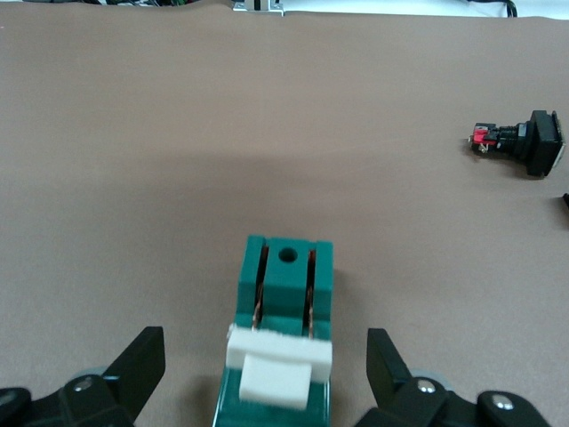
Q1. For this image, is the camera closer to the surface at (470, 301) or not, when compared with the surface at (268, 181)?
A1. yes

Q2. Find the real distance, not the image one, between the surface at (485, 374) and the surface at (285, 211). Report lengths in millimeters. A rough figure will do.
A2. 148 mm

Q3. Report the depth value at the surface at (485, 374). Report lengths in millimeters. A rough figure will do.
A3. 168 mm

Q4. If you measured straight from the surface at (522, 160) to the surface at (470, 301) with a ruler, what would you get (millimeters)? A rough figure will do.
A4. 162 mm

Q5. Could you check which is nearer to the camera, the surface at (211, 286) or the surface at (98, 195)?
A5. the surface at (211, 286)

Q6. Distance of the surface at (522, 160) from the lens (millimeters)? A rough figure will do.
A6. 288 mm

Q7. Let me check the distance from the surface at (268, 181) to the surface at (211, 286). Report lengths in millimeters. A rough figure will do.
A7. 100 mm

